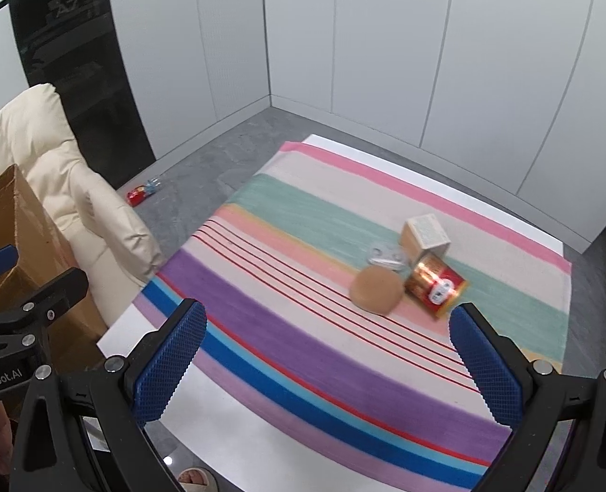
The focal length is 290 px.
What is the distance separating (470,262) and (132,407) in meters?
0.421

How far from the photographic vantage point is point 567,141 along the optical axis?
2.117ft

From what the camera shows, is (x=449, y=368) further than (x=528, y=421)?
Yes

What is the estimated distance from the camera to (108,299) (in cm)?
41.1

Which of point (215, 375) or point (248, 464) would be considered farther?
point (215, 375)

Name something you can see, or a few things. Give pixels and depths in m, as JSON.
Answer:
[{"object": "small beige box", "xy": [426, 233], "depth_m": 0.341}, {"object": "tan round disc", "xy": [376, 289], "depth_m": 0.341}]

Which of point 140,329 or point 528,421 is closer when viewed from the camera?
point 528,421

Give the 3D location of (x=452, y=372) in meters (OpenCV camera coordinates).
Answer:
(0.169, 0.151, 0.285)

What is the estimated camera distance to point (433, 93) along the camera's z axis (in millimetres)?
911

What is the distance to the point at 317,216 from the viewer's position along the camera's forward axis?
0.431 m

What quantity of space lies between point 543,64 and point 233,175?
1.256 meters

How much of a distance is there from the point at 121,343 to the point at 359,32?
48.23 inches

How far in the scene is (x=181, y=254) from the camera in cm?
39.9

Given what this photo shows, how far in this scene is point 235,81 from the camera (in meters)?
1.259

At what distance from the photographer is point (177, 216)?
1067 mm

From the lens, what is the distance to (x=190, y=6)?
2.678ft

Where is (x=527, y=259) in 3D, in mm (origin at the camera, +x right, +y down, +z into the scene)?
(351, 31, 361)

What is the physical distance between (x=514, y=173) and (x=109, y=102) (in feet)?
5.200
